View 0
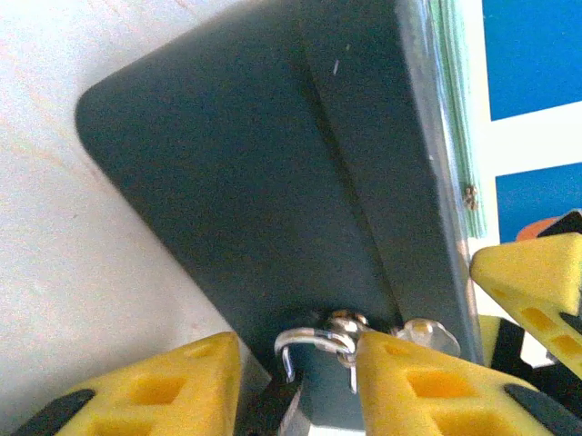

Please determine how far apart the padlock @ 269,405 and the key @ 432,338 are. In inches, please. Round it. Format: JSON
{"answer_in": 2}

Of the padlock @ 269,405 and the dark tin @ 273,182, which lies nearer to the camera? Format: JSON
{"answer": "dark tin"}

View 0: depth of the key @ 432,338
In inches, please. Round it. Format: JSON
{"answer_in": 4}

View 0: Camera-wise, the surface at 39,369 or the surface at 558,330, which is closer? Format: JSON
{"answer": "surface at 39,369"}

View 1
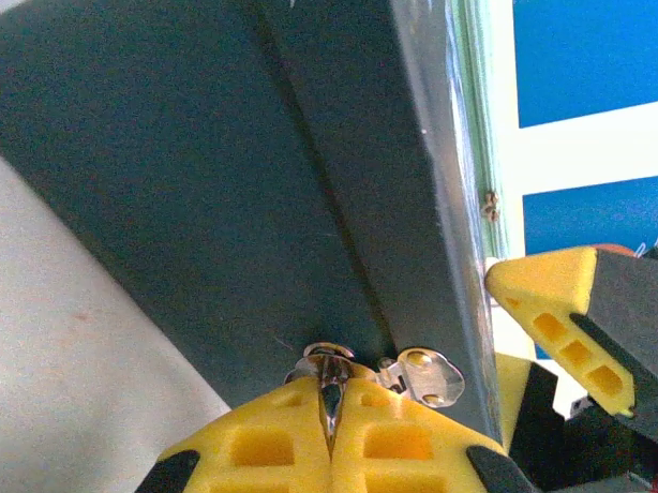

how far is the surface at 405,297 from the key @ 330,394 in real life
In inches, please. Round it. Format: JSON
{"answer_in": 1}

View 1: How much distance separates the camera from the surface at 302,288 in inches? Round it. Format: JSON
{"answer_in": 3}

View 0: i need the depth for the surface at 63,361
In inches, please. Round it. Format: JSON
{"answer_in": 3}

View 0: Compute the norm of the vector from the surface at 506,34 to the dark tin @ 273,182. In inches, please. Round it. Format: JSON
{"answer_in": 20}

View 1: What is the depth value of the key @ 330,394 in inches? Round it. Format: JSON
{"answer_in": 3}

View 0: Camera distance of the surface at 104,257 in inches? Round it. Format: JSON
{"answer_in": 3}

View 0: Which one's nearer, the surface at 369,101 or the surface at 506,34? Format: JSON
{"answer": "surface at 369,101"}

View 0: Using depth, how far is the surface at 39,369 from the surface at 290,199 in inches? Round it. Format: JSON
{"answer_in": 2}

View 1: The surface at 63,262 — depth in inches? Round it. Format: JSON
{"answer_in": 3}

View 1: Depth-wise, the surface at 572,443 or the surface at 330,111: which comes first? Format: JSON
{"answer": "surface at 330,111"}

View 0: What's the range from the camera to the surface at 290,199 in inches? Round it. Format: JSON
{"answer_in": 3}

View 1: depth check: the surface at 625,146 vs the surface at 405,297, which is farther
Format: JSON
{"answer": "surface at 625,146"}

